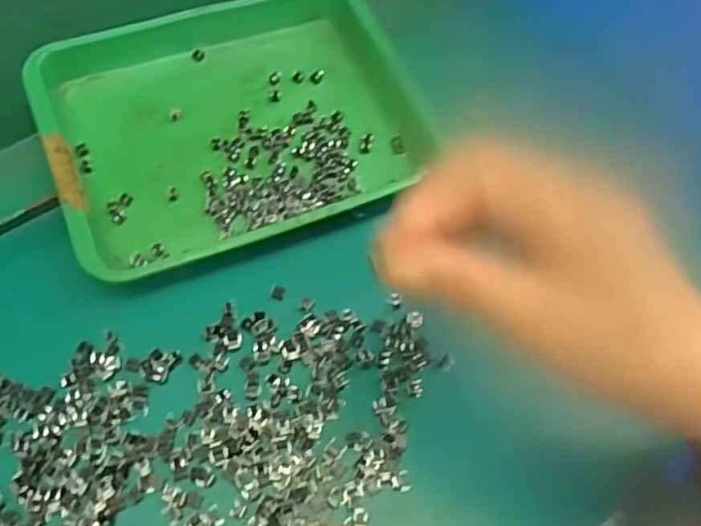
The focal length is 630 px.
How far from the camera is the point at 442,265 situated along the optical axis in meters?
0.216

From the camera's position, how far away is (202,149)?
37.3 centimetres

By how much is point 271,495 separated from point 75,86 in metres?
0.273

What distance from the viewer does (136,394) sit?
297 millimetres

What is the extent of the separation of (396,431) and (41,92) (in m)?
0.271

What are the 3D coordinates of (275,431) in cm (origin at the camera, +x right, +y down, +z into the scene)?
(-3.6, 8.0, 29.2)

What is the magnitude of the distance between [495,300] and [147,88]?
0.274m

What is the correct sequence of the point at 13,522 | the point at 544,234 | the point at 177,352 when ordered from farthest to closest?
1. the point at 177,352
2. the point at 13,522
3. the point at 544,234

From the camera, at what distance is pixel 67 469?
10.75 inches

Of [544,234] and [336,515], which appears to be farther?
[336,515]

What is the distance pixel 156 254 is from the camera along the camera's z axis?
33.9 centimetres

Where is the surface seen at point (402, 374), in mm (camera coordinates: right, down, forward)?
(26, 56, 315)

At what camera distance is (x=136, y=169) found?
1.187 feet

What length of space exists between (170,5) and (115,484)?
0.340 meters

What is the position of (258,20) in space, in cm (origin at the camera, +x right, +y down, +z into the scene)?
(-6.2, -16.0, 42.9)

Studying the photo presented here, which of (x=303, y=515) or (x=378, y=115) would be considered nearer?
(x=303, y=515)

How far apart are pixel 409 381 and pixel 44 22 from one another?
1.190ft

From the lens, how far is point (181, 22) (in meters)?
0.411

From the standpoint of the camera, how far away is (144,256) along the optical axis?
13.25 inches

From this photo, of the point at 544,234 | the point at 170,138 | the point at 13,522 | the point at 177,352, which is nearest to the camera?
the point at 544,234

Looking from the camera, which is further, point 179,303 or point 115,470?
point 179,303

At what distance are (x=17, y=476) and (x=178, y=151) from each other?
198mm

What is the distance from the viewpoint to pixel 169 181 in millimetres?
361
